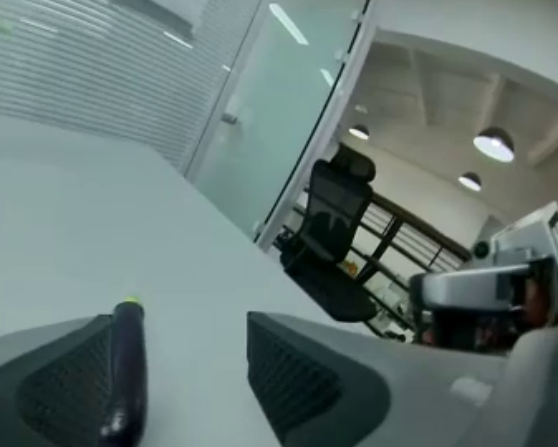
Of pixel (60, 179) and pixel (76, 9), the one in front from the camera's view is pixel (60, 179).
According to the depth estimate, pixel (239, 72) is 101.7 centimetres from the camera.
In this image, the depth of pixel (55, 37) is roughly 41.7 centimetres.
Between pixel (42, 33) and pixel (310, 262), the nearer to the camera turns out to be pixel (42, 33).
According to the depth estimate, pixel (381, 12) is 164.4 centimetres from the camera.
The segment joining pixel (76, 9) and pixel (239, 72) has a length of 72.6 centimetres.
